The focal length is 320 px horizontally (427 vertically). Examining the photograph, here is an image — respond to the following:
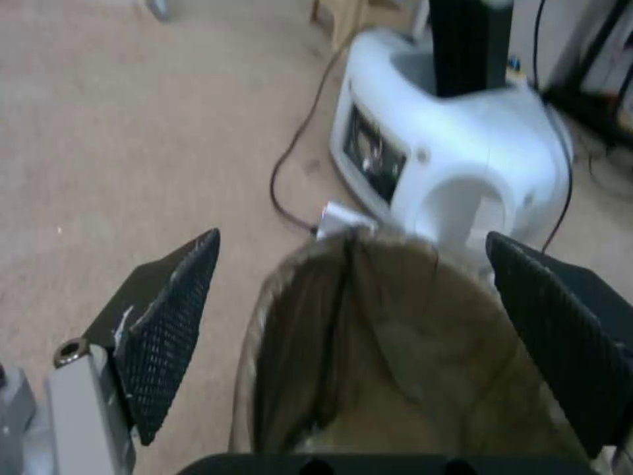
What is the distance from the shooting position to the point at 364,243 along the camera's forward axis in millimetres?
292

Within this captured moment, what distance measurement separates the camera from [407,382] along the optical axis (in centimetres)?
36.2

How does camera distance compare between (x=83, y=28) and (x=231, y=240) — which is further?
(x=83, y=28)

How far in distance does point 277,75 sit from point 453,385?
3.077 ft

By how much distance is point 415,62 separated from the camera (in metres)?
0.723

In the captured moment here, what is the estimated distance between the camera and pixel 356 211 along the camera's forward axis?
748 mm

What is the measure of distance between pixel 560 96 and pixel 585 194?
2.281 ft

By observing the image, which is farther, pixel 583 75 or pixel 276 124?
pixel 583 75

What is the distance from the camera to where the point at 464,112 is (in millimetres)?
612

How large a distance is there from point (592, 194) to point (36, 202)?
1585 mm

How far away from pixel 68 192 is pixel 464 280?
0.653m

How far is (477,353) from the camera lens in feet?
1.005

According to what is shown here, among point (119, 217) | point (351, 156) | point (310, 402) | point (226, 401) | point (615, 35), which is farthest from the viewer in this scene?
point (615, 35)

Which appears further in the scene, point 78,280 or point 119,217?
point 119,217

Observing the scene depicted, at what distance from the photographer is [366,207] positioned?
758 millimetres

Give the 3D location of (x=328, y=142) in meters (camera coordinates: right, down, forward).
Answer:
(0.034, -0.206, 0.899)

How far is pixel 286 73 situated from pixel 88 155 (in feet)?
2.115

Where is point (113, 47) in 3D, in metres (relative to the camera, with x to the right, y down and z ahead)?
(-0.570, -0.406, 0.894)

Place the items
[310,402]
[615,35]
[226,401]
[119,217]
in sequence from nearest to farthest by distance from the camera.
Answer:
[310,402]
[226,401]
[119,217]
[615,35]

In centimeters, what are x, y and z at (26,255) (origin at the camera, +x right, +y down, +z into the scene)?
(-44.3, 1.7, 48.6)

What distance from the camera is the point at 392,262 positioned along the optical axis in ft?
1.002

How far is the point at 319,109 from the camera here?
996 mm

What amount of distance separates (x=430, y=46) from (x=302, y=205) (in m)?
0.441
